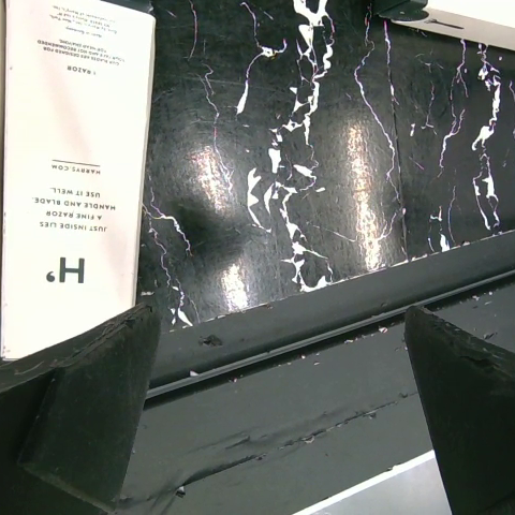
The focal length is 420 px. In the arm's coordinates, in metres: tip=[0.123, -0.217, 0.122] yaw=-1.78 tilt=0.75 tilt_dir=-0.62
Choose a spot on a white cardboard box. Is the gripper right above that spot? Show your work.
White cardboard box: pixel (79, 54)
Spot straight below the gripper: (221, 259)
Error right in the image ≈ -0.067 m
Error up in the image ≈ 0.100 m
Image right, in the arm's axes = (cos(yaw), sin(yaw)) = (cos(-1.78), sin(-1.78)) = (-0.208, -0.978)
Image up, in the arm's axes = (-sin(yaw), cos(yaw)) = (0.978, -0.208)
Move = error right * image right + error up * image up = -0.067 * (-0.208, -0.978) + 0.100 * (0.978, -0.208) = (0.112, 0.045) m
Target = tip + move = (0.123, -0.217) + (0.112, 0.045) = (0.235, -0.172) m
Distance to move = sqrt(0.112^2 + 0.045^2) = 0.121 m
Lined up (within 0.02 m)? 0.121 >= 0.02, so no
